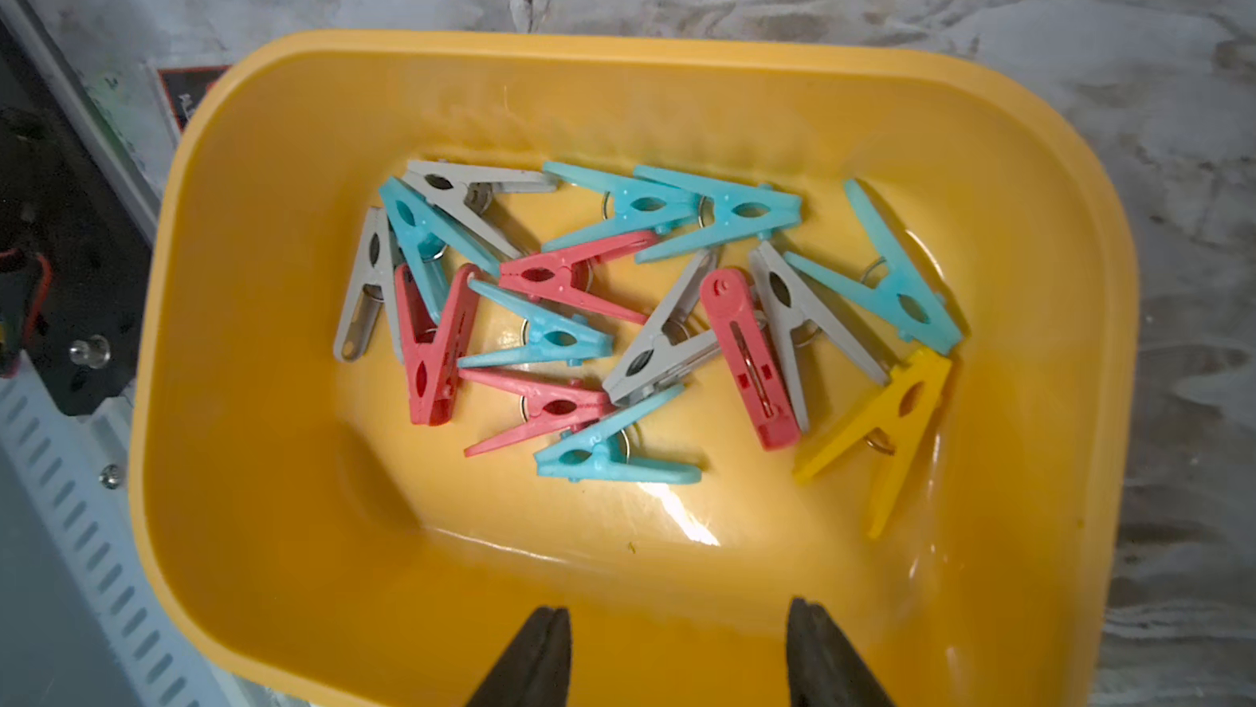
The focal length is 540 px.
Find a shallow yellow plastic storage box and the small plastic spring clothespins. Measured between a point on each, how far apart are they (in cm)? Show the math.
Shallow yellow plastic storage box: at (276, 532), depth ≈ 17.4 cm
Small plastic spring clothespins: at (556, 280), depth ≈ 18.4 cm
Gap in the image plane ≈ 11.8 cm
Depth gap = 18.4 - 17.4 = 1.0 cm
Total distance = √(gap in the image plane² + depth gap²) = √(11.8² + 1.0²) = 11.8 cm
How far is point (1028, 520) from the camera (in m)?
0.128
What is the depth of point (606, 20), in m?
0.198
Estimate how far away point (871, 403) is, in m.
0.164
